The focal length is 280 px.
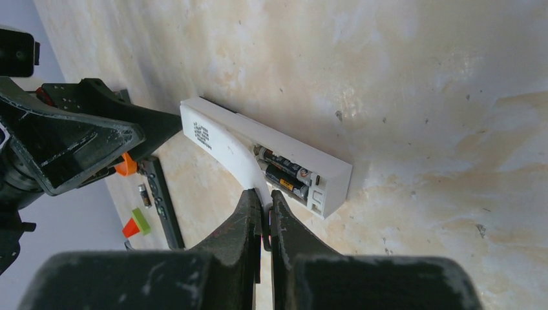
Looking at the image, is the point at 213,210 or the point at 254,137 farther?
the point at 213,210

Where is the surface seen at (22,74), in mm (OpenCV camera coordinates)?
(-240, -78, 263)

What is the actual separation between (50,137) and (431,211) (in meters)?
0.271

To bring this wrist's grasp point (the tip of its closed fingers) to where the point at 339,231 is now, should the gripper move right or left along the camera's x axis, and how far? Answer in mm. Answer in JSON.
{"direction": "right", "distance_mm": 47}

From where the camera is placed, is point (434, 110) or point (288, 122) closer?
point (434, 110)

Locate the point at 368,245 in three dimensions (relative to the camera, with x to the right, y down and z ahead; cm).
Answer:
(5.7, 5.4, 17.0)

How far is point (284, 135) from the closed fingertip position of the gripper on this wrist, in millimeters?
51

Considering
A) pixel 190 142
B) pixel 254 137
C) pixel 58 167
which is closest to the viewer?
pixel 254 137

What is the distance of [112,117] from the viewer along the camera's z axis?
0.286 metres

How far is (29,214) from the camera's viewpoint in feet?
2.150

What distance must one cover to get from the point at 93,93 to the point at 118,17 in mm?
101

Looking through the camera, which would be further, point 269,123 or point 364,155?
point 269,123

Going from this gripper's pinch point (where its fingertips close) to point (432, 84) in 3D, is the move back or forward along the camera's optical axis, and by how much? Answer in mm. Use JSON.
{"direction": "back", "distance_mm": 32}

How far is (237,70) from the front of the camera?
203mm

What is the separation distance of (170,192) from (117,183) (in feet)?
1.007

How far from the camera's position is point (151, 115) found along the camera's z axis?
282 mm

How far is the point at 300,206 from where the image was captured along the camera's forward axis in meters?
0.203

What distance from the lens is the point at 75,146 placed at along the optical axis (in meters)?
0.218

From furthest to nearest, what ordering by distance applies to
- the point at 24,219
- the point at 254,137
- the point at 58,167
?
1. the point at 24,219
2. the point at 58,167
3. the point at 254,137

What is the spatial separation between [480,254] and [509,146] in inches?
2.08

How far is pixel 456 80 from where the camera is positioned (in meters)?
0.110

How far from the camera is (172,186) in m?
0.379

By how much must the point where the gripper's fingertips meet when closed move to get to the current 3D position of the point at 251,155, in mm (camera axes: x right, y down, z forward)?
(-8, -21, 3)

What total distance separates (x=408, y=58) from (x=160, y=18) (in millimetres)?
227

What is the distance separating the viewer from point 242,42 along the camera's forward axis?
190 mm

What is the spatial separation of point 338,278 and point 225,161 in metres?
0.154

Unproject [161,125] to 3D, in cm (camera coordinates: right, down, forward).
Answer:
(-11.5, -3.2, 28.3)
